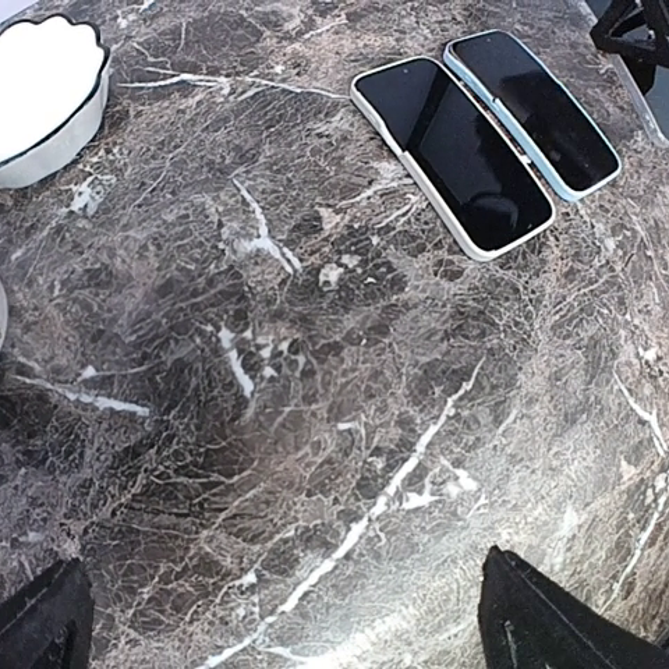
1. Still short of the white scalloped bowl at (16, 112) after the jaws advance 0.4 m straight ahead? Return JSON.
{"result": false}
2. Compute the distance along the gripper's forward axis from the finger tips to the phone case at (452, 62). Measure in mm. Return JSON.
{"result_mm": 291}
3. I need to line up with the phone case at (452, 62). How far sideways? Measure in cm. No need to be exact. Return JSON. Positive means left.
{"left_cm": -13}
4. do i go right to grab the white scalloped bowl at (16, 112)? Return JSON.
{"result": false}
